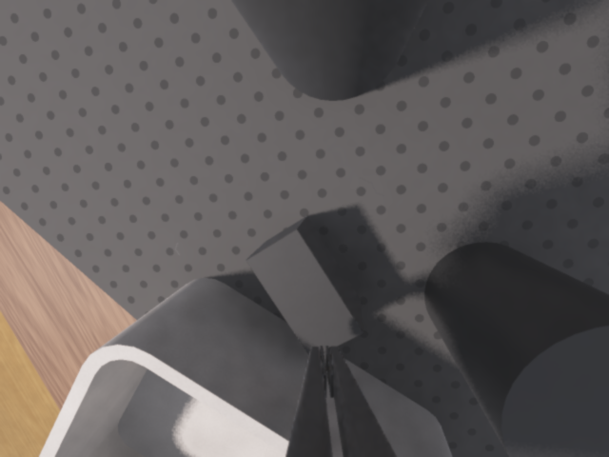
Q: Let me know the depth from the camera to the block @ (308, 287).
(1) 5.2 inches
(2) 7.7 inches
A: 1
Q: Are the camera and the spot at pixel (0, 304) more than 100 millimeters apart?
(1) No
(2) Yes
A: 2
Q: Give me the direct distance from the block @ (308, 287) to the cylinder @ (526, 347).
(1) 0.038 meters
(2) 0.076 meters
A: 2
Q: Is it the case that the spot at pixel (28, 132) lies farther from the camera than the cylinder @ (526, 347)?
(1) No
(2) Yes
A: 2
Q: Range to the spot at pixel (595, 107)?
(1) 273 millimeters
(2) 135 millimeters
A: 2
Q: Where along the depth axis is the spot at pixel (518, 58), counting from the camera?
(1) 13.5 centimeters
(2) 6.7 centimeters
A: 1
